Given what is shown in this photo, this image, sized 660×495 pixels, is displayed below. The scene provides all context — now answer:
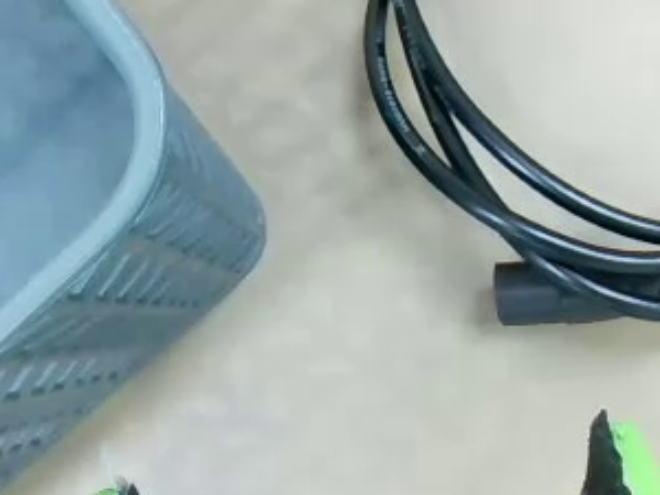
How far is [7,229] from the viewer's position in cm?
25.7

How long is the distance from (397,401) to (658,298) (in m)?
0.082

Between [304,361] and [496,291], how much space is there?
0.204 ft

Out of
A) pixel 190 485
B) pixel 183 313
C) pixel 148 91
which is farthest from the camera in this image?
pixel 190 485

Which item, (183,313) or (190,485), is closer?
(183,313)

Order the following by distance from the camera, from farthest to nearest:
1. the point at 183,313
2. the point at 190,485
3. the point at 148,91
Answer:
the point at 190,485 → the point at 183,313 → the point at 148,91

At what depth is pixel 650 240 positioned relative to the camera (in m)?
0.203

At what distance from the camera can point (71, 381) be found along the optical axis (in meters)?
0.181

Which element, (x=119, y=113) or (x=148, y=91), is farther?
(x=119, y=113)

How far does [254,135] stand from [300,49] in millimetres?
31

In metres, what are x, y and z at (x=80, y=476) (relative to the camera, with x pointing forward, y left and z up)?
(0.244, 0.081, -0.075)

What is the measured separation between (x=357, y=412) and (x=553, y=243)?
0.255 feet

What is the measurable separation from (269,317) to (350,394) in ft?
0.112

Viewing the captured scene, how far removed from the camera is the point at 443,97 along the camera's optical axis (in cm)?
21.6

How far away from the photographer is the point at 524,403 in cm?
22.9

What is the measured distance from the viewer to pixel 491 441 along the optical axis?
0.229 meters

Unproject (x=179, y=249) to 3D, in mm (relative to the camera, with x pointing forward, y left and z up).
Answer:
(164, 31, 0)

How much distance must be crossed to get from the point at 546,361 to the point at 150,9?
0.561ft

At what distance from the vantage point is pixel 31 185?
0.257 m

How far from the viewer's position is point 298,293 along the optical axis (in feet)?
0.792

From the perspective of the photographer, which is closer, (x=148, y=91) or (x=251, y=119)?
(x=148, y=91)

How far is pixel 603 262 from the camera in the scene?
7.89 inches

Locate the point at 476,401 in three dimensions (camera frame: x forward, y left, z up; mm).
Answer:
(231, -44, -45)
